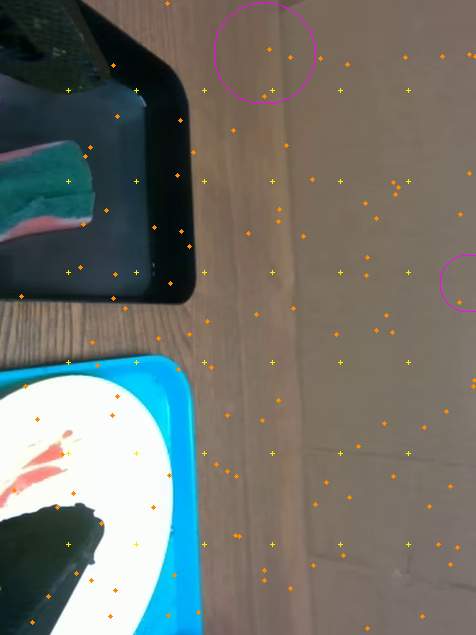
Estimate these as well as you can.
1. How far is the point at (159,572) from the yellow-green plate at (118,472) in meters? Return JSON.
{"answer_m": 0.078}
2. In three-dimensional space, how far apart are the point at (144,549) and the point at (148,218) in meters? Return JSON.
{"answer_m": 0.250}
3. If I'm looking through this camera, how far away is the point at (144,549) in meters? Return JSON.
{"answer_m": 0.308}
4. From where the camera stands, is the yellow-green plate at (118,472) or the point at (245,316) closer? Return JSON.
{"answer": "yellow-green plate at (118,472)"}
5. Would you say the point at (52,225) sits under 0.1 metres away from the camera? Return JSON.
{"answer": false}
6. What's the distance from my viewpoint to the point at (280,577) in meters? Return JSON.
{"answer_m": 0.524}
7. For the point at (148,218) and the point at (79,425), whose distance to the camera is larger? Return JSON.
{"answer": "point at (148,218)"}
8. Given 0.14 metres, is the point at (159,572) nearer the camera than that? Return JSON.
{"answer": false}
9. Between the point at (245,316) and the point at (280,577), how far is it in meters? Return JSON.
{"answer_m": 0.317}
